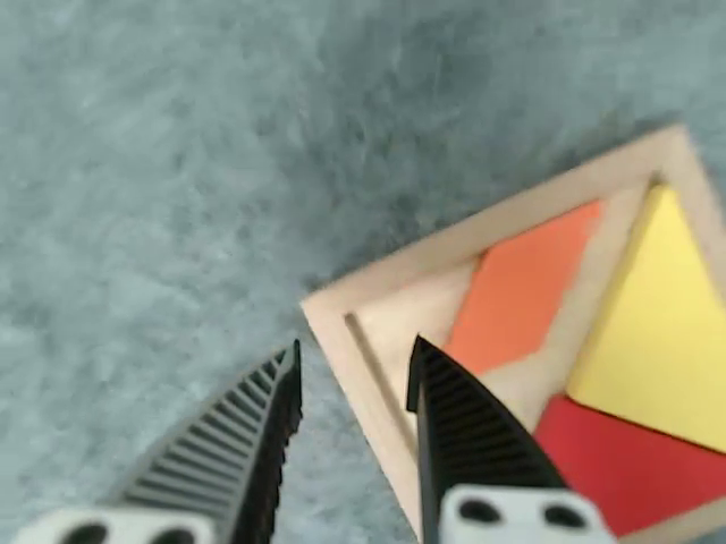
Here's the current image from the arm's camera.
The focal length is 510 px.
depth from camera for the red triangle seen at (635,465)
About 15.8 centimetres
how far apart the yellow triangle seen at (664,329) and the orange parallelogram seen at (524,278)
About 4.1 centimetres
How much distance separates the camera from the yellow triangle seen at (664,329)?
About 14.3 centimetres
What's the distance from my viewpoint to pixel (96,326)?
About 16.4 centimetres
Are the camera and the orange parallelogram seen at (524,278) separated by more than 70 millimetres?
Yes
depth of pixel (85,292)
About 16.1 centimetres
